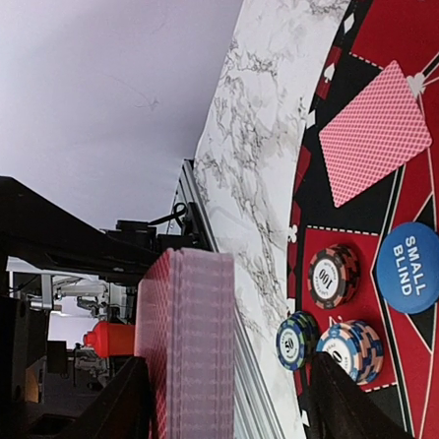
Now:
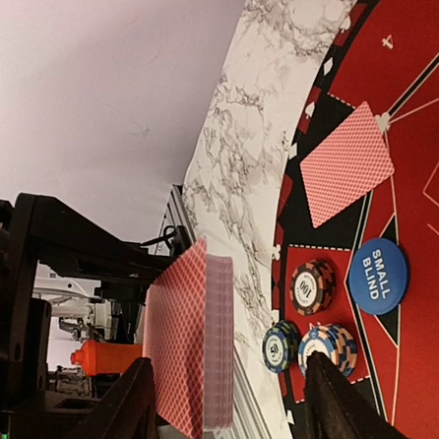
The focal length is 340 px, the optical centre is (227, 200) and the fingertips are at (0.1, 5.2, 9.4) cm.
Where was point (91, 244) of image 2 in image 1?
[54, 236]
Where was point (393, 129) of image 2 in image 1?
[428, 92]
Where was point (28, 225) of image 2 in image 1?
out of view
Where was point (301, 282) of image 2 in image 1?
[321, 271]
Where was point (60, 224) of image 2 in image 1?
[18, 212]
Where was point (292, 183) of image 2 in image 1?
[310, 156]
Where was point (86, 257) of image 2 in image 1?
[54, 251]
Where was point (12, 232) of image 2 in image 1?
out of view
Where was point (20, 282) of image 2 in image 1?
out of view
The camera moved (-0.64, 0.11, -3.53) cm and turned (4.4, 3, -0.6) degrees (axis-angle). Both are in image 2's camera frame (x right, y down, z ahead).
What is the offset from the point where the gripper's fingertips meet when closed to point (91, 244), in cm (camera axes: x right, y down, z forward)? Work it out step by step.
Match in image 1: (54, 236)
Lens distortion: large, but it mostly cancels out here
With the camera's turn undone = (54, 236) rotated by (-4.4, -3, 0.6) degrees = (28, 262)
Parallax in x = 28 - 91 = -63 px
Pixels from centre = 28 - 227 = -199 px
Depth = (focal length * move right - pixels from centre * move ahead) / parallax = (340 * (-0.64) - (-199) * (-3.53)) / (-63) = (-217.6 - 702.47) / (-63) = -920.07 / (-63) = 14.6 cm
Right of the camera ~ -6.2 cm
Down from the camera ~ 2.0 cm
From the fingertips = (right, down, depth) - fingertips = (-6.2, 2.0, 14.6) - (0.1, 5.2, 9.4) = (-6.3, -3.2, 5.2) cm
Between the fingers? no
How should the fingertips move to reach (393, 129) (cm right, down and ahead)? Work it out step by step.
Match in image 1: (428, 92)
Lens distortion: too large to triangulate
Depth by eye ~ 20.3 cm
Right of the camera ~ 11.0 cm
Down from the camera ~ -4.7 cm
From the fingertips = (right, down, depth) - fingertips = (11.0, -4.7, 20.3) - (0.1, 5.2, 9.4) = (10.9, -9.9, 10.9) cm
Between the fingers? no
